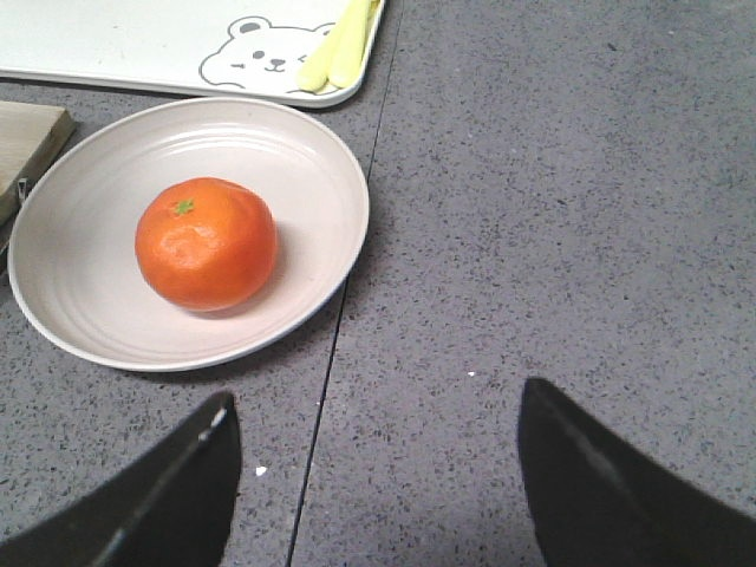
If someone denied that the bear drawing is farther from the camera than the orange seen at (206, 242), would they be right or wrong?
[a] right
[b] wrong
[b] wrong
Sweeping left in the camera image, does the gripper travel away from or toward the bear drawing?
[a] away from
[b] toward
[b] toward
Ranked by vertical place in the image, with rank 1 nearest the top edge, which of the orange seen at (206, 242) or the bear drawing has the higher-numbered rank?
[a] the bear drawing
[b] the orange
[b] the orange
